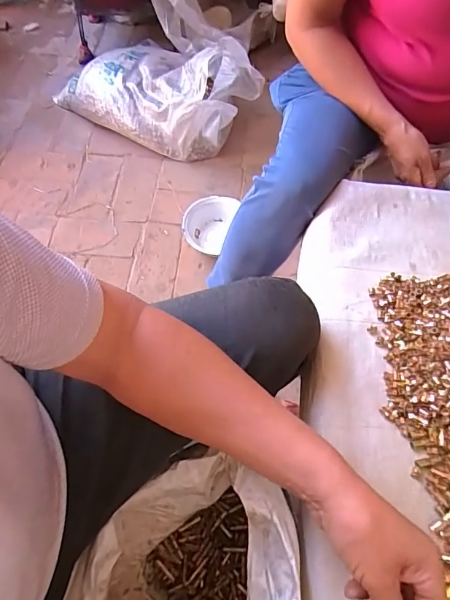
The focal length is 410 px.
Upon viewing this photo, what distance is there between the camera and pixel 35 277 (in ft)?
0.926

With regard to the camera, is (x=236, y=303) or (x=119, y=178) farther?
(x=119, y=178)

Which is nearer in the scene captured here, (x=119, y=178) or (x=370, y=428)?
(x=370, y=428)

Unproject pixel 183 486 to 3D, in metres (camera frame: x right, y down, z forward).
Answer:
(-0.047, 0.211, 0.479)

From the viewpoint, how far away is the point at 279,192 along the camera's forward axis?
0.577 m

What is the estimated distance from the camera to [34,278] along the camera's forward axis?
0.282m

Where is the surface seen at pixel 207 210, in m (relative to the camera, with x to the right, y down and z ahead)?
(-0.046, -0.236, 1.054)

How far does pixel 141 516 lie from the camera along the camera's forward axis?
1.778 feet

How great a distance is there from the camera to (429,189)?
0.630 meters

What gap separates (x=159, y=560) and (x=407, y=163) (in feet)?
2.500

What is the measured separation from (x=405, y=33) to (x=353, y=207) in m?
0.247

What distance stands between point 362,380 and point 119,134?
99.4 centimetres

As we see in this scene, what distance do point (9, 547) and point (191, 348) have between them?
20.8cm

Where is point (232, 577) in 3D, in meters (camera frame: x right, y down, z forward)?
(0.012, 0.463, 0.718)

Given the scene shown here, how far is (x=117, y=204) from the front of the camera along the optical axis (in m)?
1.082

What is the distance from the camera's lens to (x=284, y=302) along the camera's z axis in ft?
1.433

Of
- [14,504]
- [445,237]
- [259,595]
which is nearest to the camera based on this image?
[14,504]

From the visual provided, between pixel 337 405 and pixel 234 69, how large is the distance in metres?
0.937

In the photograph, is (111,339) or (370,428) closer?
(111,339)

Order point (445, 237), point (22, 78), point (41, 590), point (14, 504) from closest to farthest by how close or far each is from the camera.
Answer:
point (14, 504), point (41, 590), point (445, 237), point (22, 78)

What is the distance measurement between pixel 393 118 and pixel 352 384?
418 mm

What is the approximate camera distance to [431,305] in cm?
53.6

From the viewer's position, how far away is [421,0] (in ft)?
1.683
